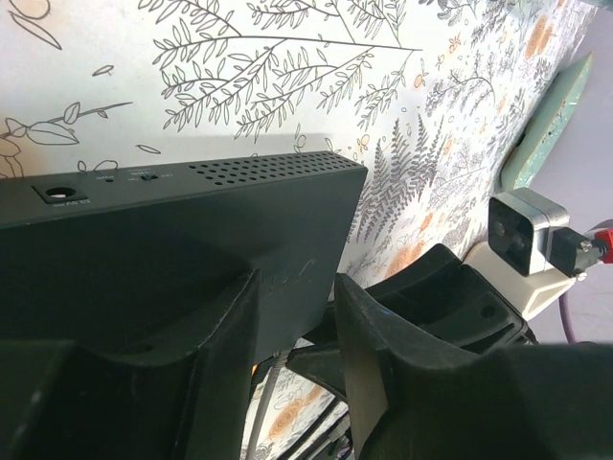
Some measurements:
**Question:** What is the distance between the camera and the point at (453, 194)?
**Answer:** I'd say 398 millimeters.

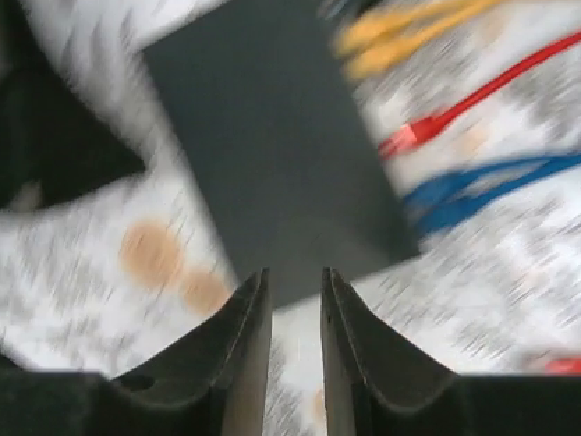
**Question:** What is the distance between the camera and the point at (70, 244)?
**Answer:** I'd say 335 millimeters.

